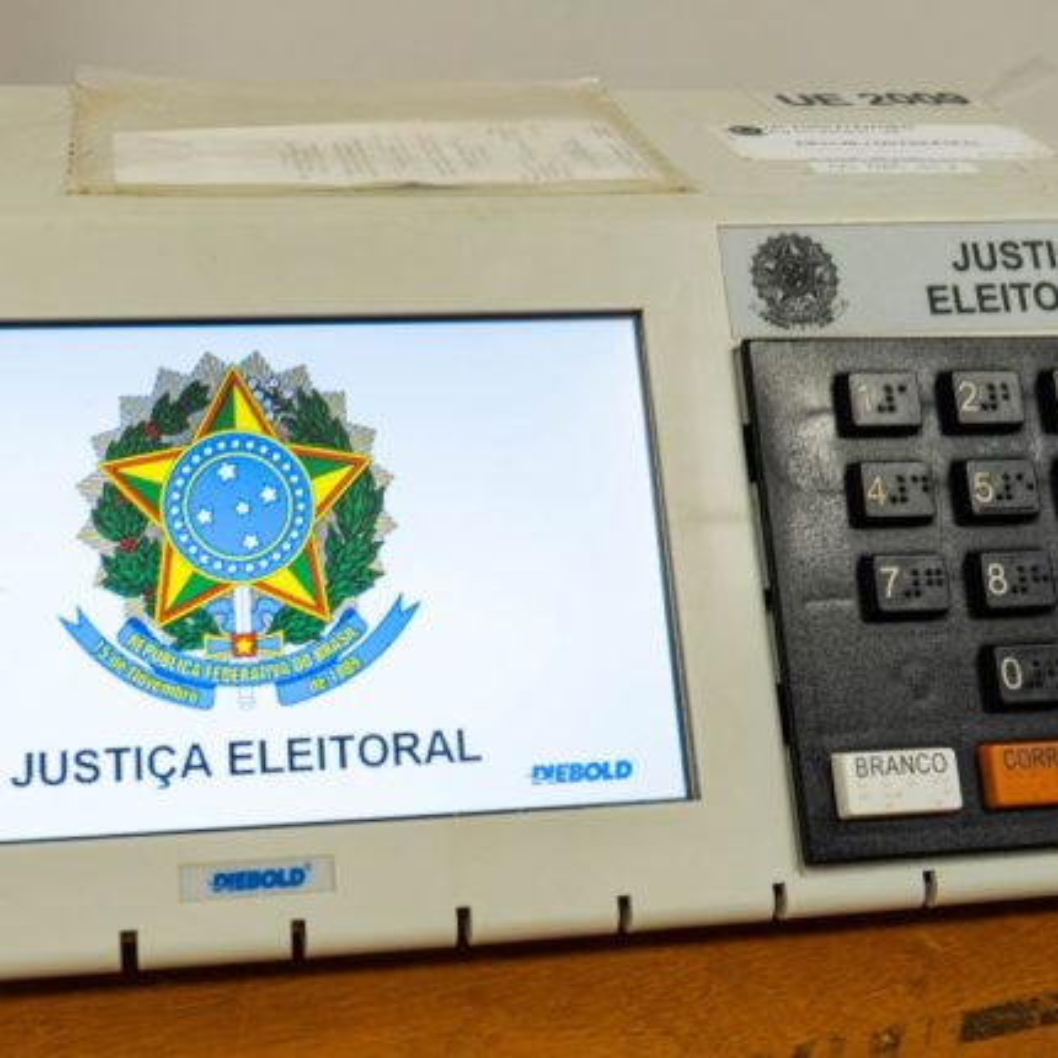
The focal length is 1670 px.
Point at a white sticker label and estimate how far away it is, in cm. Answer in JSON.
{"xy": [385, 153], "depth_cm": 47.3}
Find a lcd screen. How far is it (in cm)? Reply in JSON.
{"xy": [215, 581], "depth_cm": 40.9}
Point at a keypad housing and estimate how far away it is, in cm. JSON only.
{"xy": [968, 636], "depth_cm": 42.0}
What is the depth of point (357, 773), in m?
0.402
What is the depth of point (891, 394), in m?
0.433
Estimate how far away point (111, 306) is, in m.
0.422
